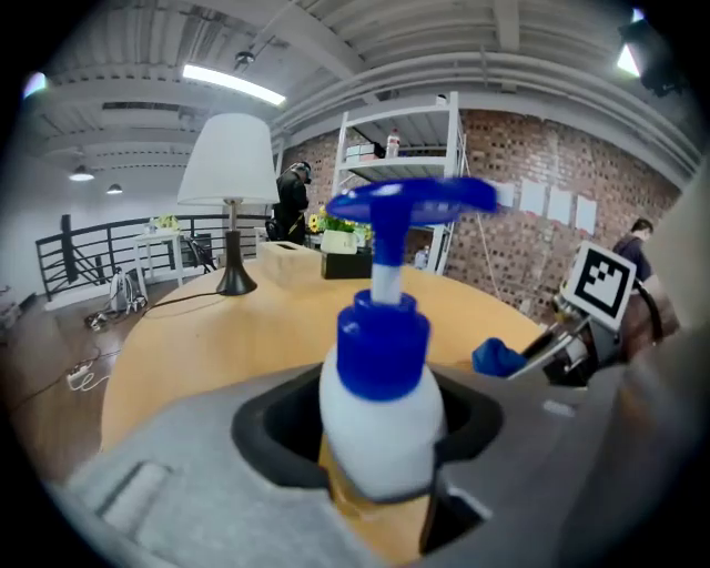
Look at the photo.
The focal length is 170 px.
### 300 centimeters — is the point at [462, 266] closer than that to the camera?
Yes

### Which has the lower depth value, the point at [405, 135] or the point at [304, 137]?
The nearer one is the point at [405, 135].

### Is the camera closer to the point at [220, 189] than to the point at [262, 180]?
Yes

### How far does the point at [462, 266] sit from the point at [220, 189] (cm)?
That's roughly 169.2 centimeters.

